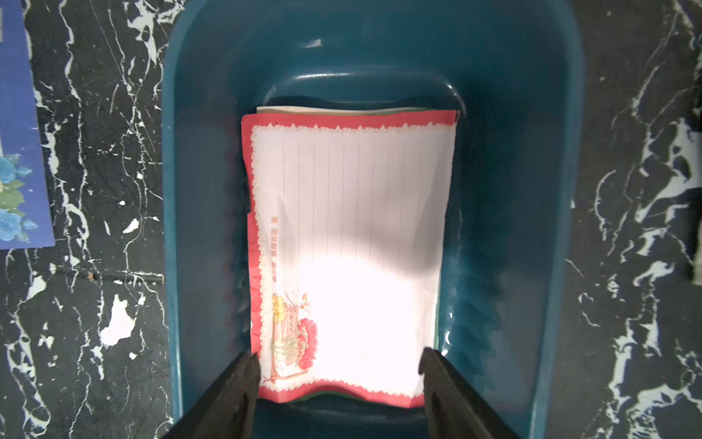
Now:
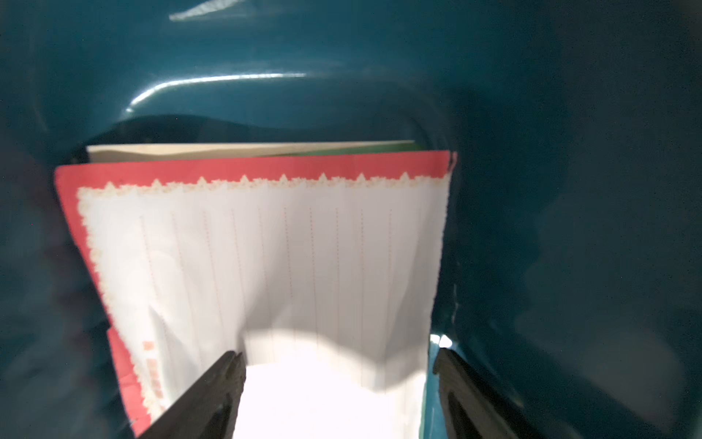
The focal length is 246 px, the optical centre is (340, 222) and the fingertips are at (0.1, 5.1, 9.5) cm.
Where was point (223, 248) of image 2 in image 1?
[324, 167]
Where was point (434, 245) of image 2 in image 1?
[447, 167]
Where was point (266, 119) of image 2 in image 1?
[349, 99]
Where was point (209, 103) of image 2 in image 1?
[319, 90]
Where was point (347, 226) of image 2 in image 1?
[398, 154]
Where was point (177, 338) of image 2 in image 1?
[288, 219]
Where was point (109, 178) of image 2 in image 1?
[270, 121]
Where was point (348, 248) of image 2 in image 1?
[395, 168]
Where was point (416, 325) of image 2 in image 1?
[435, 223]
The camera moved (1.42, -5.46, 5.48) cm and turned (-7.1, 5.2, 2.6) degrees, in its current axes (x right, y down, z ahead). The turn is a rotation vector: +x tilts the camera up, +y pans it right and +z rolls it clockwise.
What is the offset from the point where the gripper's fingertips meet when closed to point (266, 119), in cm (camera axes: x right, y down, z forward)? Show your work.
In image 1: (349, 99)
Lens distortion: small, but non-square pixels can throw off triangulation
Depth ≈ 8.4 cm
Right of the camera ≈ -2.5 cm
Down from the camera ≈ -3.3 cm
Offset = (right, down, depth) - fingertips = (-2.5, -3.3, 8.4) - (0.1, 5.1, 9.5) = (-2.6, -8.4, -1.1) cm
If I closed now, would that point be between the fingertips? no
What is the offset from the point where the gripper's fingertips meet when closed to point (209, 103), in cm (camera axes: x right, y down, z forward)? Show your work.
In image 1: (319, 90)
Lens distortion: small
Without the rotation = (319, 90) rotated by (7.1, -5.2, -2.6) degrees = (286, 47)
Shift in x = 286 - 209 = 77 px
Pixels from centre = 286 - 340 = -54 px
Depth = (focal length · move right - pixels from centre · move ahead) / shift = (246 · 1.42 - (-54) · 5.48) / 77 = (349.32 - (-295.92)) / 77 = 645.24 / 77 = 8.4 cm
Right of the camera ≈ -4.5 cm
Down from the camera ≈ -3.8 cm
Offset = (right, down, depth) - fingertips = (-4.5, -3.8, 8.4) - (0.1, 5.1, 9.5) = (-4.6, -8.9, -1.1) cm
If I closed now, would that point be between the fingertips? no
